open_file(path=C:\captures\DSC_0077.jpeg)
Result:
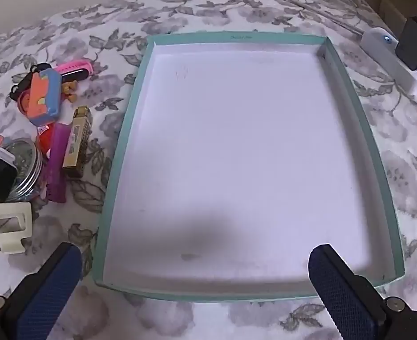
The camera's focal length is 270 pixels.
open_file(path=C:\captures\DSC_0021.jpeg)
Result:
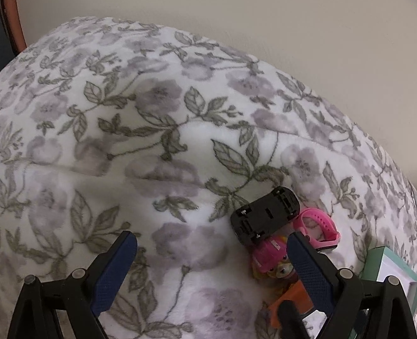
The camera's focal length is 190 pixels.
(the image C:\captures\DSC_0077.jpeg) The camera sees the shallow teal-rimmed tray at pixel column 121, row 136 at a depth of 234 millimetres.
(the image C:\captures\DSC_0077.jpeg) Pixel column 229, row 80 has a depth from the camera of 300 millimetres.
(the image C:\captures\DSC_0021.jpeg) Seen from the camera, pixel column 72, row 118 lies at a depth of 198 millimetres.
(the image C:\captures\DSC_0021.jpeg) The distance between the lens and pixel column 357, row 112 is 284 millimetres.
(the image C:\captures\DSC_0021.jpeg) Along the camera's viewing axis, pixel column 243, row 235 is 152 millimetres out.
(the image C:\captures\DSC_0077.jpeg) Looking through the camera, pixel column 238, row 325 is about 176 millimetres away.
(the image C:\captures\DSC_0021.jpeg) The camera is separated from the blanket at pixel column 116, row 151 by 190 millimetres.
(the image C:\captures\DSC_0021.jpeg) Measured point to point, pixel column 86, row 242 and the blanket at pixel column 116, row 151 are 99 millimetres apart.
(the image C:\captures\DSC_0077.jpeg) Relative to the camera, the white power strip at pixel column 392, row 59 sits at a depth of 291 millimetres.
